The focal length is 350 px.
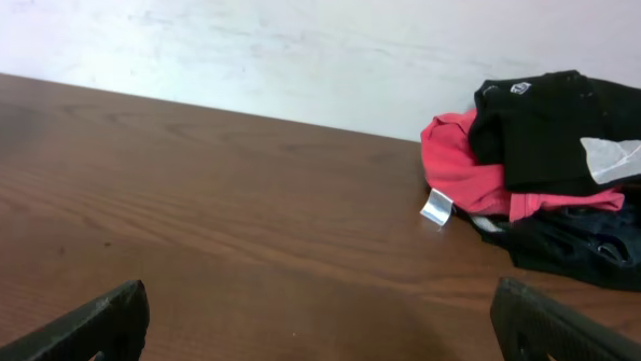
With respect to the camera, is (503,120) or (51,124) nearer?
(503,120)

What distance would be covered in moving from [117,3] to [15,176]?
0.341 metres

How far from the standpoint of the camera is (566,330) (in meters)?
0.068

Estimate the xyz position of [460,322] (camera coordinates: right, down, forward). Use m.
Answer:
(0.121, 0.123, 0.302)

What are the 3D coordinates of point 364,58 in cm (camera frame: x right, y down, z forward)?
(7.1, -19.4, 55.8)

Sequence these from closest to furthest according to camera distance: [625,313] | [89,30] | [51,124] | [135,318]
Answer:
[135,318] → [625,313] → [51,124] → [89,30]

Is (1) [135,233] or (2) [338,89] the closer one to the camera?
(1) [135,233]

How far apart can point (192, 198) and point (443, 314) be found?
296mm

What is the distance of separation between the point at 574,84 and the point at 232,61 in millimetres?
497

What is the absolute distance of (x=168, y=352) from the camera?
25.3 cm

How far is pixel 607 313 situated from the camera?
32.7 centimetres

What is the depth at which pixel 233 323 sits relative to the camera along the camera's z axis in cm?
27.9

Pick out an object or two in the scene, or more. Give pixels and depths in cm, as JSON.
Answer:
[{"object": "red-orange shirt", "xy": [465, 165], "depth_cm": 41.2}, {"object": "pale wall", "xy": [246, 41], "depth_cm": 57.6}, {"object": "navy garment", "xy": [579, 240], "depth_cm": 34.2}]

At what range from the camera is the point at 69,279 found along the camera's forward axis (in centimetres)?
29.7

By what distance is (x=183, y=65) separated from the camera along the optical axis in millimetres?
617

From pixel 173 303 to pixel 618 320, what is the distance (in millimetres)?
398

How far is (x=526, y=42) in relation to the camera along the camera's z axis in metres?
0.508

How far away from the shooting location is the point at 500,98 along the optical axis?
1.354 ft
